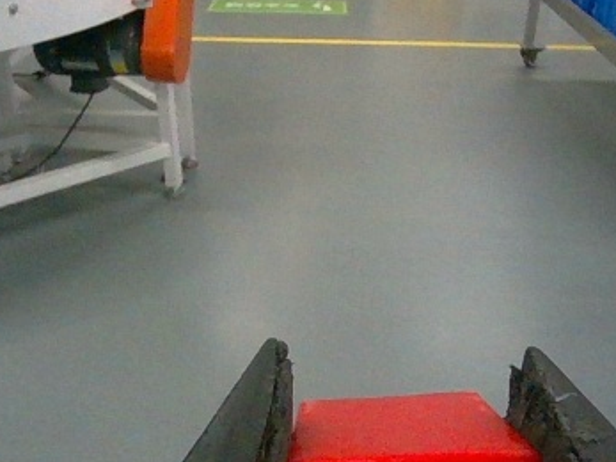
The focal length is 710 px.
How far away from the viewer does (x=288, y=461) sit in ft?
0.31

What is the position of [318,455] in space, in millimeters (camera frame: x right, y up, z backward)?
(1, -27, -86)

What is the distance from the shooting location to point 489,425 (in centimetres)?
9.4

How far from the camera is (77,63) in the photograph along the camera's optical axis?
1843 millimetres

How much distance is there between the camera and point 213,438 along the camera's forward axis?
0.251 ft

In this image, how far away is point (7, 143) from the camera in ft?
7.08

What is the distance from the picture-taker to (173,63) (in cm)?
179.4

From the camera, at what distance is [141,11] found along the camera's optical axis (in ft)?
5.93

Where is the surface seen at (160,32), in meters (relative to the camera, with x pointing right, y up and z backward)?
(-0.368, 0.495, -1.778)

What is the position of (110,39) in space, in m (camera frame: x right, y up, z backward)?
(-0.497, 0.482, -1.798)

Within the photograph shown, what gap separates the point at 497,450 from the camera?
8.7 cm

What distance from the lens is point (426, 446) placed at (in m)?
0.09
